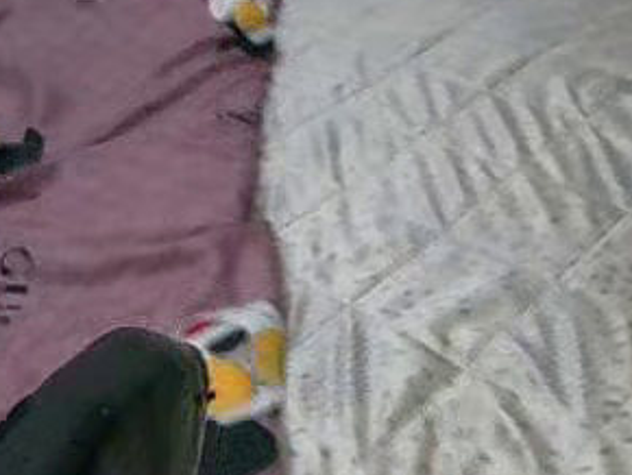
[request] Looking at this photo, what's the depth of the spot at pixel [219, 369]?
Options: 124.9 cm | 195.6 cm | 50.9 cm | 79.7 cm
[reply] 50.9 cm
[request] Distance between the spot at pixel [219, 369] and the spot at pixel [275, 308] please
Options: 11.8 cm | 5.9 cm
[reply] 5.9 cm
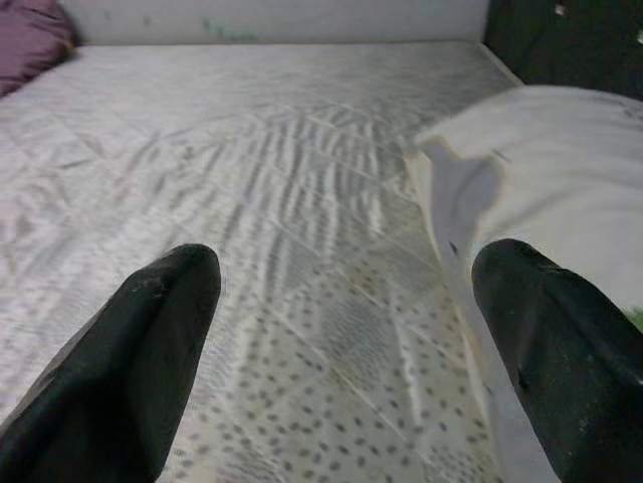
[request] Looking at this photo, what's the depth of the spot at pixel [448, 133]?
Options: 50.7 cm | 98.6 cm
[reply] 50.7 cm
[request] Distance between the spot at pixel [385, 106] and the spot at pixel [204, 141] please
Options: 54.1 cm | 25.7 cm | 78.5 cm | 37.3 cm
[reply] 37.3 cm
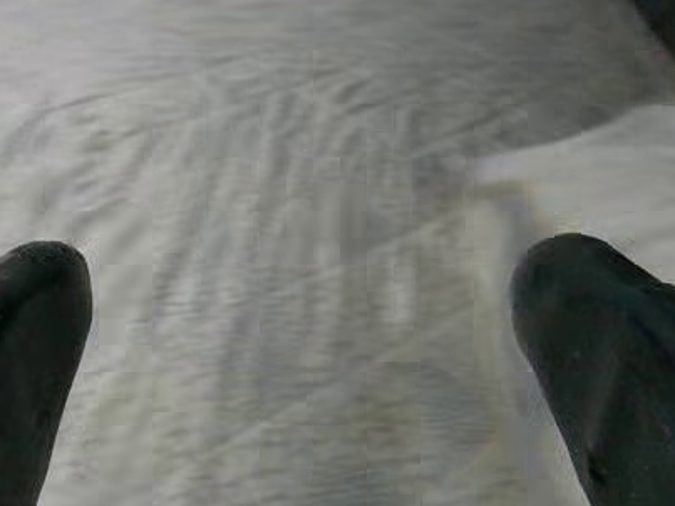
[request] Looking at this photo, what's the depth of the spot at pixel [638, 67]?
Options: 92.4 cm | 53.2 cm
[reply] 92.4 cm
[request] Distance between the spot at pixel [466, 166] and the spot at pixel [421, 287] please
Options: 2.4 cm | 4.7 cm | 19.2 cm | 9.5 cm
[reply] 19.2 cm
